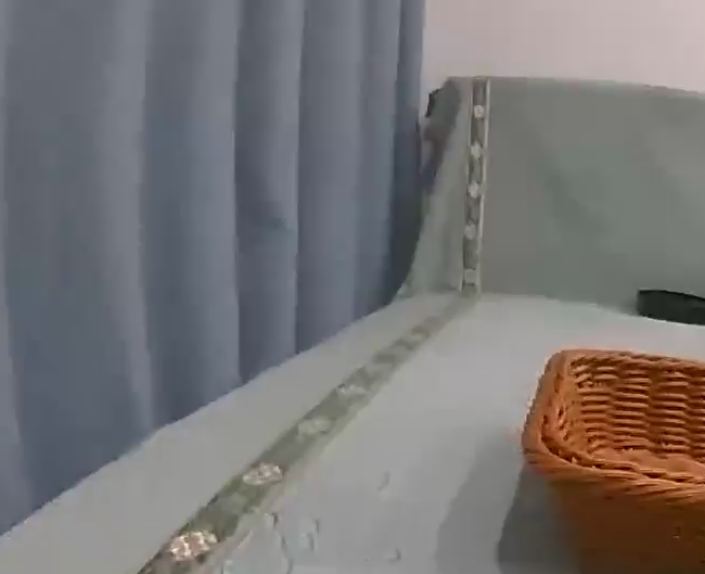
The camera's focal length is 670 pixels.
**For this image, determine the depth of the spot at x=206, y=22.**
67.9 cm.

**Which is further off, the spot at x=294, y=521 or the spot at x=547, y=555?**
The spot at x=294, y=521.

**please estimate depth for the spot at x=502, y=110**
128.7 cm.

**Find the distance between the spot at x=502, y=110 and the spot at x=206, y=212.**
77.6 cm.

**Determine the distance from the spot at x=294, y=521 to the spot at x=547, y=555.**
12.8 cm.

**whether the spot at x=281, y=562 is farther from the viewer than the spot at x=406, y=456
Reply YES or NO.**
NO.

